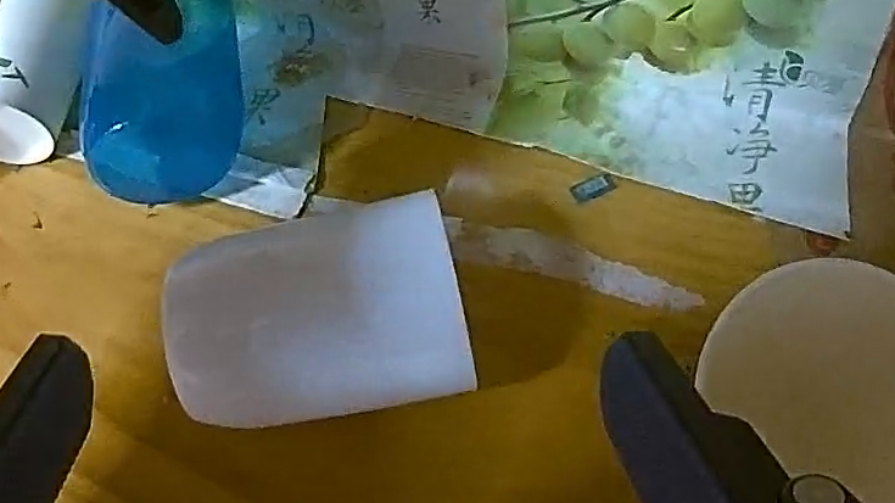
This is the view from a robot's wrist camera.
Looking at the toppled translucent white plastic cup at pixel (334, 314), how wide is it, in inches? Around 2.4 in
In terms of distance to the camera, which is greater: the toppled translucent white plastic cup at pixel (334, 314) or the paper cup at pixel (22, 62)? The paper cup
